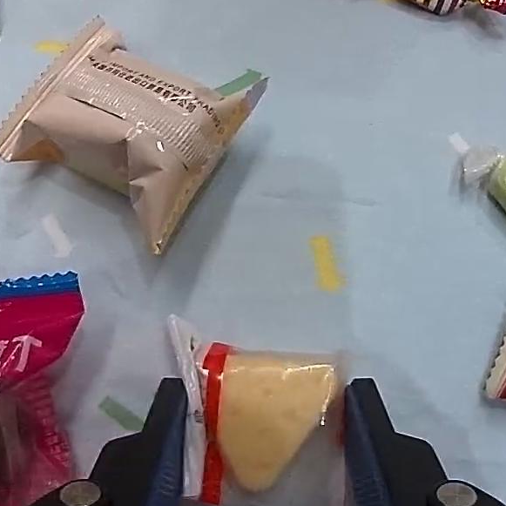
To place the cheese wedge at the cheese wrapper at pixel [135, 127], the robot would have to move it horizontally to the left in the image.
In image terms, the vertical direction the cheese wedge must move to reach the cheese wrapper is up.
